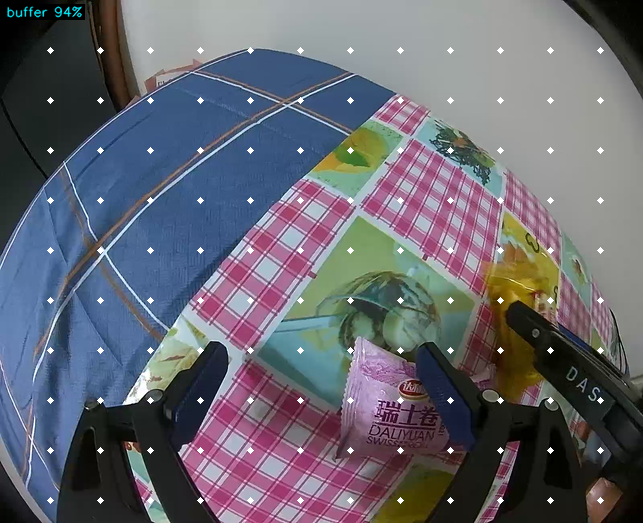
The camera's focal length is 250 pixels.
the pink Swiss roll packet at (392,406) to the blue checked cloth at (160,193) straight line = 212 millimeters
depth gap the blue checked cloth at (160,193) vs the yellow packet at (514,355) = 26 millimeters
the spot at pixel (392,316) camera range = 153 millimeters
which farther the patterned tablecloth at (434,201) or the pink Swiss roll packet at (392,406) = The patterned tablecloth
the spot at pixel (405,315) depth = 155 millimeters
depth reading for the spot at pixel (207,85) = 223 millimeters
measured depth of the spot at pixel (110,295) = 125 millimeters
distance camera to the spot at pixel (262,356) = 133 millimeters
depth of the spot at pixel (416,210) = 184 millimeters
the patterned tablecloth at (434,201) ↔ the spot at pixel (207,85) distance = 305 millimeters
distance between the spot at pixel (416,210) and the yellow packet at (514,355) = 139 millimeters
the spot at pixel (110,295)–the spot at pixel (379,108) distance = 321 millimeters
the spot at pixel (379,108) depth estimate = 236 millimeters
